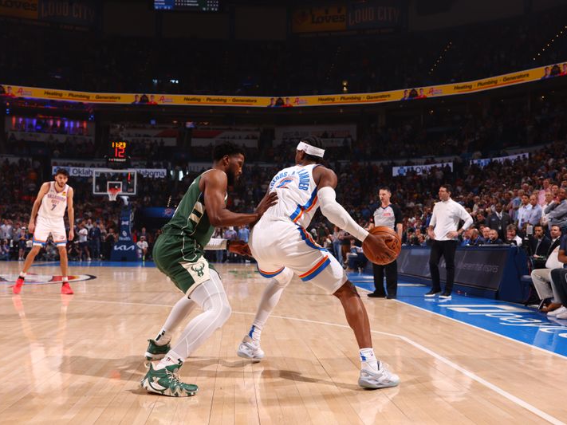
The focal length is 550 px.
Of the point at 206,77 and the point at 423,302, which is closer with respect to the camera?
the point at 423,302

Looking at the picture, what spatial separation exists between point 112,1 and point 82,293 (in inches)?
1299

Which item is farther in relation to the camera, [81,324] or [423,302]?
[423,302]

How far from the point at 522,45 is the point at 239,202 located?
1803 cm

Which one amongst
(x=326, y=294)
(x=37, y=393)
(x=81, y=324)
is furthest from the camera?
(x=326, y=294)

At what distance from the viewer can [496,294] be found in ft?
31.4

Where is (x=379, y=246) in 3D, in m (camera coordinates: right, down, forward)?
(0.70, 0.25, 3.96)

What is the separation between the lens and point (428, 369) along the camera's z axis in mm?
4318

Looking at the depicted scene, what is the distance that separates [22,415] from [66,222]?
86.0 ft

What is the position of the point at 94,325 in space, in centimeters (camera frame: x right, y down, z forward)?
(-219, 131, 632)

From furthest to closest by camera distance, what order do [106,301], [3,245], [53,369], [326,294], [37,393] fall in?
1. [3,245]
2. [326,294]
3. [106,301]
4. [53,369]
5. [37,393]

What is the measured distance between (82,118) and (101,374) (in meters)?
35.9

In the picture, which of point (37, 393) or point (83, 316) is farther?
point (83, 316)

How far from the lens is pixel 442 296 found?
9.92 m

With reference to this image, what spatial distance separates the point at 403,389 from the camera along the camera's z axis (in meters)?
3.74

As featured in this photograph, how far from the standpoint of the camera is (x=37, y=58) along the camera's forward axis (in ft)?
117

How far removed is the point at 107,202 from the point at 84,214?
2398 mm

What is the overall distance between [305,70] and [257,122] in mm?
4839

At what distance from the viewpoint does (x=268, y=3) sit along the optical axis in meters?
38.2

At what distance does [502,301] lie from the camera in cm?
933

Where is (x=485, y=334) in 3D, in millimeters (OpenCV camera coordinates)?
(2241, 1355, 6043)

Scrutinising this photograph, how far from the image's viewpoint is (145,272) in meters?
16.5

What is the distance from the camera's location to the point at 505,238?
12607mm
